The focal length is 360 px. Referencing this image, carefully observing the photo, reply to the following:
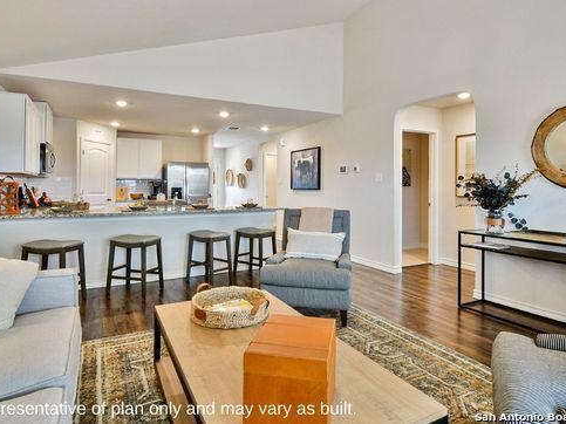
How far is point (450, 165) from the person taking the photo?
5358 millimetres

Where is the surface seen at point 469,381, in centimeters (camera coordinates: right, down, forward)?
(106, 96, 205)

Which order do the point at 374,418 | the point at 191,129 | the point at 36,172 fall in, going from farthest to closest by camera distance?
1. the point at 191,129
2. the point at 36,172
3. the point at 374,418

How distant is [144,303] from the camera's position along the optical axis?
3.47 m

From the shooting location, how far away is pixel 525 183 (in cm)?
327

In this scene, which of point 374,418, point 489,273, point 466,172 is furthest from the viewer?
point 466,172

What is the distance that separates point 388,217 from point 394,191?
361mm

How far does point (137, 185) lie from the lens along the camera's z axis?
25.1 feet

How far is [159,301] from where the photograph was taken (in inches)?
140

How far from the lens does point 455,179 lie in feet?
17.3

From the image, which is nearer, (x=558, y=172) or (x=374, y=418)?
(x=374, y=418)

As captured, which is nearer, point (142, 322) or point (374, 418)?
point (374, 418)

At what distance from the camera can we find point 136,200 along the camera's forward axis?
263 inches

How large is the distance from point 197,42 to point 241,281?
2.97m

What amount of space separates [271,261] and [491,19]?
3.14m

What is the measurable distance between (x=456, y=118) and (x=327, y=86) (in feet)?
6.36

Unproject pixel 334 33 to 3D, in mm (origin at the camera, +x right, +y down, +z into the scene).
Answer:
(799, -2766, 5635)

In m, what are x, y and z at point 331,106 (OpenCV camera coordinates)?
(0.74, -1.62, 5.57)

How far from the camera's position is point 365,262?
209 inches

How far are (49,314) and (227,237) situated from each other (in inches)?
97.0

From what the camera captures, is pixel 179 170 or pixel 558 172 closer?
pixel 558 172

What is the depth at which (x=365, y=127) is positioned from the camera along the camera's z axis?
5.20m

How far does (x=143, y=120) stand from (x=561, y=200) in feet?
18.4
